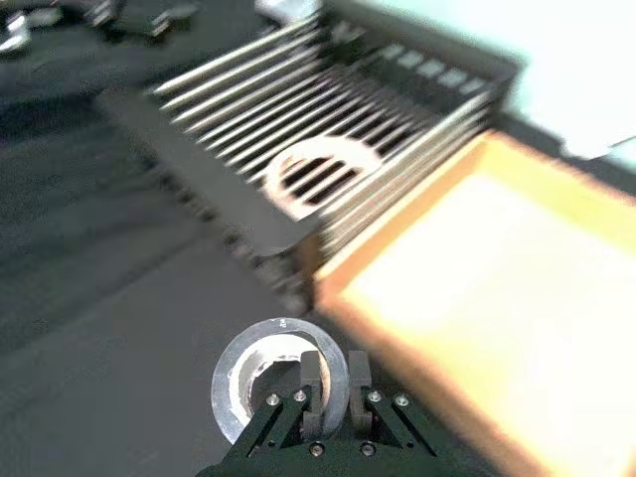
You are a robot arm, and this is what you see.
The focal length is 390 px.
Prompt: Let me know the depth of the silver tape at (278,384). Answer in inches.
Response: approximately 9.6 inches

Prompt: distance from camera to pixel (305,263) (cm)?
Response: approximately 22.4 centimetres

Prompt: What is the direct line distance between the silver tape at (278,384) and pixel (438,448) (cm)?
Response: approximately 13.1 centimetres

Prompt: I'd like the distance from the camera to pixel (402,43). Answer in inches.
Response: approximately 13.6 inches

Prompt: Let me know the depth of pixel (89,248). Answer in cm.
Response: approximately 31.6 centimetres

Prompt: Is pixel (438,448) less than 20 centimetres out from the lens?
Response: yep

